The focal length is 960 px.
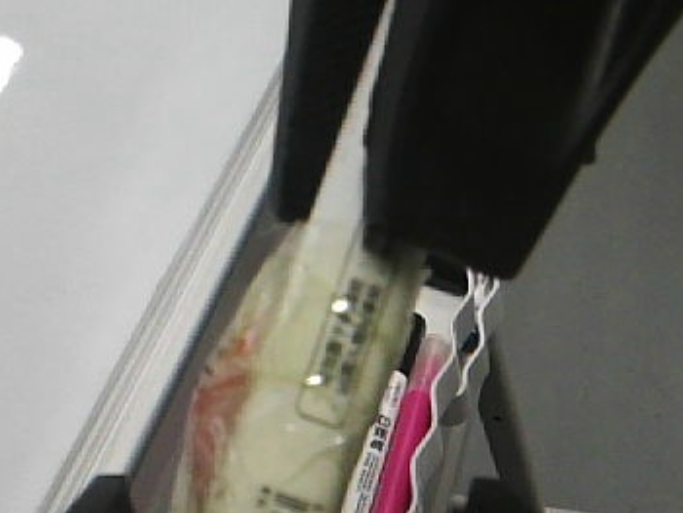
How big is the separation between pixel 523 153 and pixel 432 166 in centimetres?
1.2

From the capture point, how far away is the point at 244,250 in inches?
14.29

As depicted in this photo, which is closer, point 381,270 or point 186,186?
point 381,270

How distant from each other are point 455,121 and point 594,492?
3.994 feet

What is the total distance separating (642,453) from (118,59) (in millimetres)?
1084

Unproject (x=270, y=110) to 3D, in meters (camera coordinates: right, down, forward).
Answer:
(-0.029, -0.060, 0.396)

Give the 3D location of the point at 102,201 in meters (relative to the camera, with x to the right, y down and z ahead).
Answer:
(-0.083, -0.019, 0.329)

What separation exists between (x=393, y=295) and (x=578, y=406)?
127.2cm

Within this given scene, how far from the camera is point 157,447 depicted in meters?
0.306

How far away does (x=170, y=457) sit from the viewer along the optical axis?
31.9 cm

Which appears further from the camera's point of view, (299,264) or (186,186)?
(186,186)

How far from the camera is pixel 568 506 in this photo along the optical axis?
123.6cm

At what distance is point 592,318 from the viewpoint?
4.694ft

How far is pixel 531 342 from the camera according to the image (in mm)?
1416

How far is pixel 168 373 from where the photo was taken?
312 mm

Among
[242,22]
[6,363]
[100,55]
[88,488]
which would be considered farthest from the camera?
[242,22]

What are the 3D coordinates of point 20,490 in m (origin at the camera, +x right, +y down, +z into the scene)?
(-0.093, 0.068, 0.274)

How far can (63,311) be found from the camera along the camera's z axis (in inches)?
11.97

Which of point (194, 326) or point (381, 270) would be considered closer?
point (381, 270)

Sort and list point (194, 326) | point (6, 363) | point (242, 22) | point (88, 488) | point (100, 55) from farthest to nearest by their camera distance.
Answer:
point (242, 22) → point (100, 55) → point (194, 326) → point (6, 363) → point (88, 488)

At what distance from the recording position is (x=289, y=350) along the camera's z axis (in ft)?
0.375

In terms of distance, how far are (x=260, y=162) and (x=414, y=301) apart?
26.4 cm
